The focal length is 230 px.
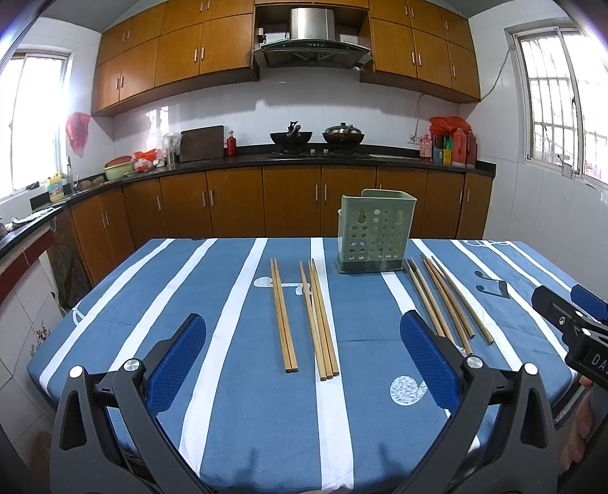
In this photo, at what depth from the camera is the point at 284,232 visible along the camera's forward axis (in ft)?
5.339

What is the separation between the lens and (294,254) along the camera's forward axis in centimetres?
50.0

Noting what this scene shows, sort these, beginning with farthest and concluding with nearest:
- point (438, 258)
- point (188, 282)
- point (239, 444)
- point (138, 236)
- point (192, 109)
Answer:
point (192, 109)
point (138, 236)
point (438, 258)
point (188, 282)
point (239, 444)

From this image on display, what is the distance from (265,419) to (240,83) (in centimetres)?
222.8

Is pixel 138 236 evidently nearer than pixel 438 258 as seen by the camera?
No

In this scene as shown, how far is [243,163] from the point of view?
1415 mm

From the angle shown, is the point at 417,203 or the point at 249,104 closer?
the point at 417,203

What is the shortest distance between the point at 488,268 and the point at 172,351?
60.5 cm

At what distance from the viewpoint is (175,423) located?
0.154m

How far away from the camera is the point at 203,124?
176.6cm

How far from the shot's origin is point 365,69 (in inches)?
59.08

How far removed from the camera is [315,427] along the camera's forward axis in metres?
0.170

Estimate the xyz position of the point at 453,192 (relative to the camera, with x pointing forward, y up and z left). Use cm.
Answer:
(155.3, 43.3, -119.8)

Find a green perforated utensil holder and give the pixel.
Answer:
(374, 232)

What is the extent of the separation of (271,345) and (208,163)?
153.1 centimetres

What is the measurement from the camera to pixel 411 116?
1.813 metres

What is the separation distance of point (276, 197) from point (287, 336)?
4.352 feet

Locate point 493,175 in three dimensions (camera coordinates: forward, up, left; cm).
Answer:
(148.1, 62.7, -166.7)
